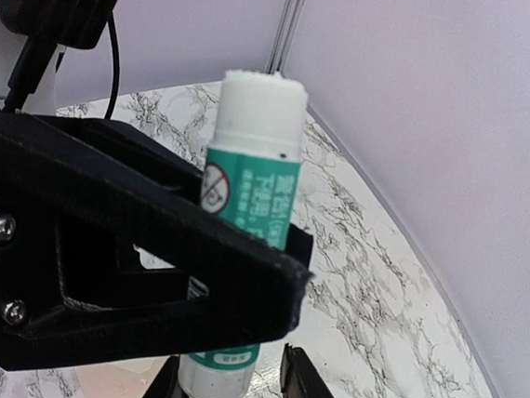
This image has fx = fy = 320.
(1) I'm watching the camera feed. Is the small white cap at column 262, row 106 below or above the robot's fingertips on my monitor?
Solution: above
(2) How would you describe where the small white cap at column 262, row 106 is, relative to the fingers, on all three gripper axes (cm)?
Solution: right by 0.6, up by 7.9 and back by 0.5
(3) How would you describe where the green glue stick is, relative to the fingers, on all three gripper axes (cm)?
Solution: right by 0.4, up by 7.2 and back by 0.8
